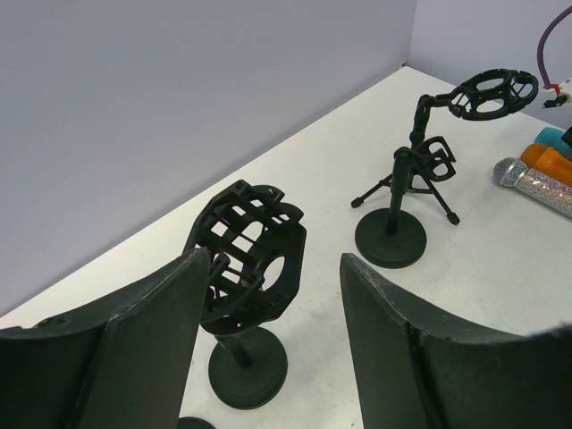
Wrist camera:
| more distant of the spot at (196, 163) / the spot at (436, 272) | the spot at (196, 163) |
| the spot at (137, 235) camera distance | 66 cm |
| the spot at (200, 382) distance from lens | 48 cm |
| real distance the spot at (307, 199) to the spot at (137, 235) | 33 cm |
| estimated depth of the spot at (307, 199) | 67 cm |
